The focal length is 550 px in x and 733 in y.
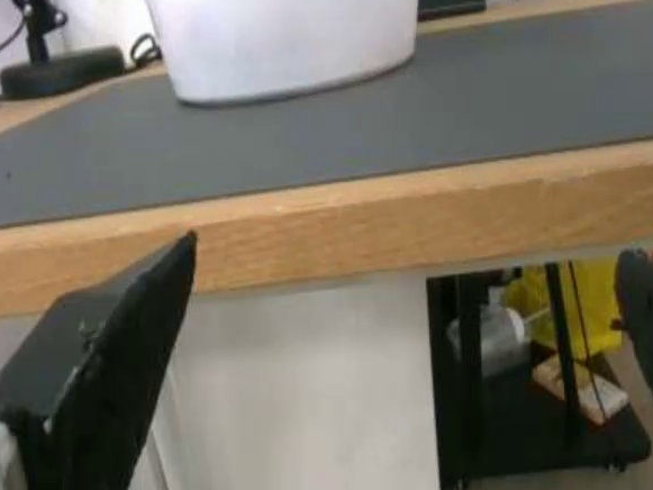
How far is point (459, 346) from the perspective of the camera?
119.6cm

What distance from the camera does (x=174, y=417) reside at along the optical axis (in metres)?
1.066

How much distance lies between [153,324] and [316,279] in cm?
10.7

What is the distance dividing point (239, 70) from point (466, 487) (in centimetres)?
100.4

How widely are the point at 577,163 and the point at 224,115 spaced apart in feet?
0.799

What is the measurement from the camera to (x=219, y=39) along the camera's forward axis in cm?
36.8

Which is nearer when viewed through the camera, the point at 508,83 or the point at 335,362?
the point at 508,83

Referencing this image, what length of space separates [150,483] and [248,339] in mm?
297

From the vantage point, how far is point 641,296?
0.111 meters

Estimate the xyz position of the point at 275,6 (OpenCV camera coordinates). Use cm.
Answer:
(-3.2, -11.5, 35.8)

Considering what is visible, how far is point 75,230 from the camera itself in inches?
9.38

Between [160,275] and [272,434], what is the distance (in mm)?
1032

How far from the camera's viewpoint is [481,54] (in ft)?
1.384

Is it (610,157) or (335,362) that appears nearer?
(610,157)

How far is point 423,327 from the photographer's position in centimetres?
101.0

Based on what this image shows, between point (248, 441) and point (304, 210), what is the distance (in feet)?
3.183

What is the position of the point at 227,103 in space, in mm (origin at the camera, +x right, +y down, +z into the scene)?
(-69, -74, 392)

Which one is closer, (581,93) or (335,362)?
(581,93)

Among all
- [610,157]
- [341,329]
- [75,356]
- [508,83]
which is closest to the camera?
[75,356]

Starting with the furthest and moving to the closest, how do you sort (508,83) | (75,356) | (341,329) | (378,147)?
1. (341,329)
2. (508,83)
3. (378,147)
4. (75,356)

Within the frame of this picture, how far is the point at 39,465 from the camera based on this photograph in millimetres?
80

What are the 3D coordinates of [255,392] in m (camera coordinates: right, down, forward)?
(-0.137, 0.218, 1.085)

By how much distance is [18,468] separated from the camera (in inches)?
3.10
